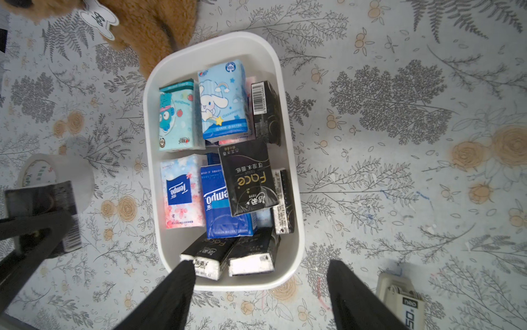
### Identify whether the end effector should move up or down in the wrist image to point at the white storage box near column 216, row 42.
up

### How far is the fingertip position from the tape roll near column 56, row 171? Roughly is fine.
about 357 millimetres

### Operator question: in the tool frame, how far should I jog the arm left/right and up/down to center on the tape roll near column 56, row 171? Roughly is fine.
307 millimetres left, 43 millimetres down

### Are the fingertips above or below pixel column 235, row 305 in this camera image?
above

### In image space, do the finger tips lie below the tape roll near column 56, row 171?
yes

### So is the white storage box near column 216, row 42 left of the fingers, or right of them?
left

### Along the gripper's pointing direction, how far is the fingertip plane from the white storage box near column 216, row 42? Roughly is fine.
about 165 millimetres

